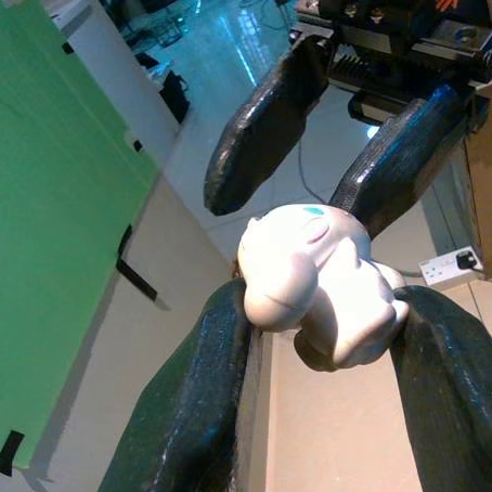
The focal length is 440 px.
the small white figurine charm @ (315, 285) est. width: 37 mm
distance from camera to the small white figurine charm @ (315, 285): 83 mm
